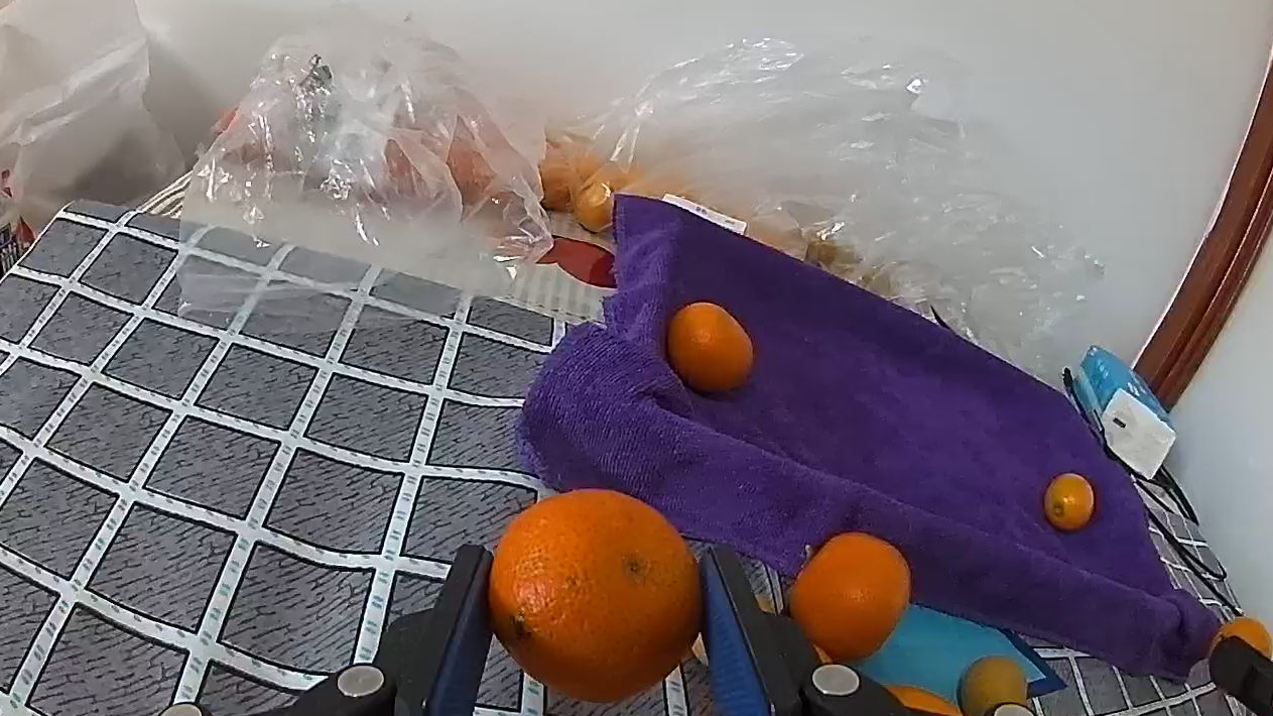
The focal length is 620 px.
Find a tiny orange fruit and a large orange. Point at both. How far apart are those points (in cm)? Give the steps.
Tiny orange fruit: pixel (709, 348), depth: about 25.5 cm
Large orange: pixel (592, 585), depth: about 9.9 cm
Offset in the image plane: about 7.2 cm
Depth offset = 25.5 - 9.9 = 15.6 cm
Distance = sqrt(offset in the image plane^2 + depth offset^2) = sqrt(7.2^2 + 15.6^2) = 17.2 cm
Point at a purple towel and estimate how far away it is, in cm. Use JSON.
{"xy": [871, 421], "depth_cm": 30.3}
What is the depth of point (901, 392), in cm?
34.2
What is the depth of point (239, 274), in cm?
22.4
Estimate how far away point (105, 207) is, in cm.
21.6
